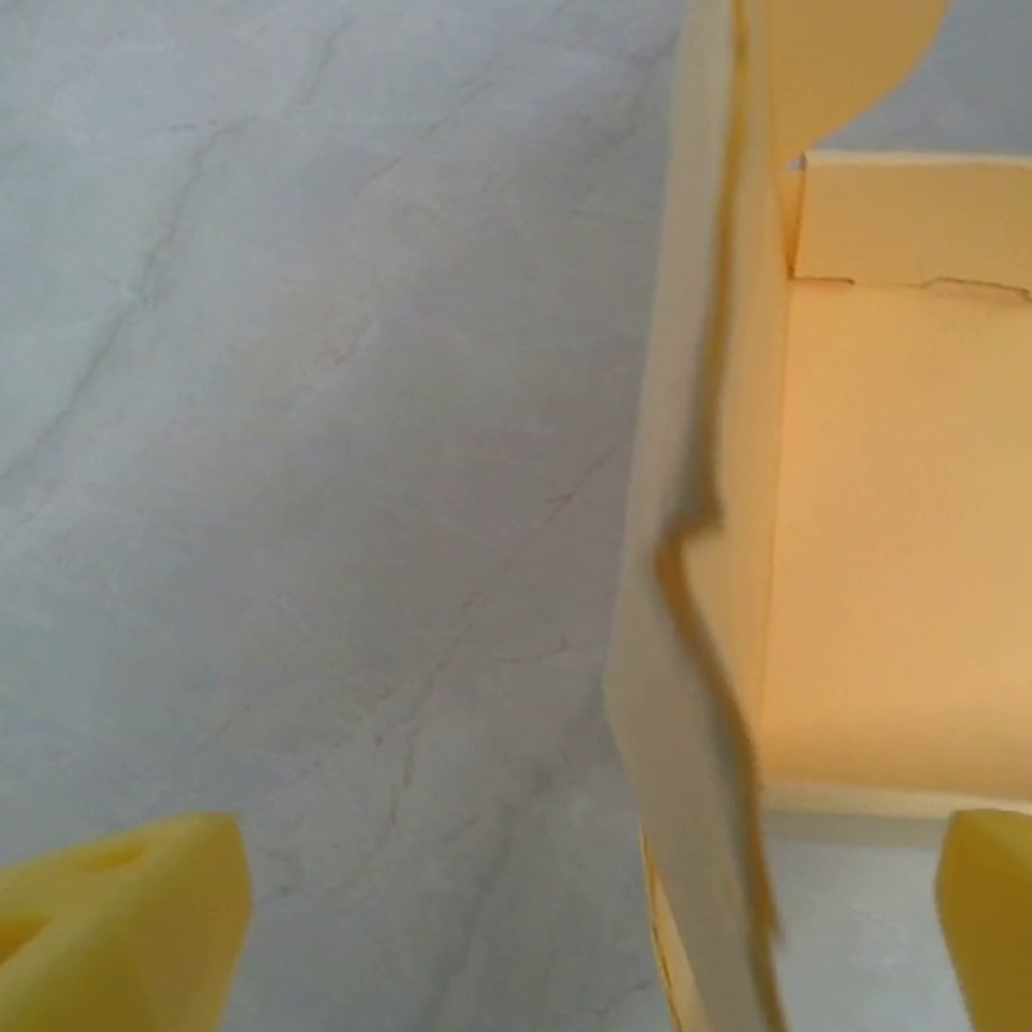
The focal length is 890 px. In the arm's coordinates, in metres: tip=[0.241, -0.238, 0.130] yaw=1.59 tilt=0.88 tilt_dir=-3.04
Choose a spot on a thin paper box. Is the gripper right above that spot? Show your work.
Thin paper box: at (974, 509)
Going straight down, the gripper lands at: (641, 889)
Error right in the picture ≈ 0.085 m
Error up in the picture ≈ 0.085 m
Picture right, in the arm's axes = (cos(yaw), sin(yaw)) = (cos(1.59), sin(1.59)) = (-0.019, 1.000)
Picture up, in the arm's axes = (-sin(yaw), cos(yaw)) = (-1.000, -0.019)
Move = error right × picture right + error up × picture up = 0.085 × (-0.019, 1.000) + 0.085 × (-1.000, -0.019) = (-0.087, 0.083) m
New position = tip + move = (0.241, -0.238) + (-0.087, 0.083) = (0.154, -0.155) m
Distance to move = √((-0.087)² + 0.083²) = 0.120 m
Lined up (within 0.02 m)? 0.120 ≥ 0.02, so no
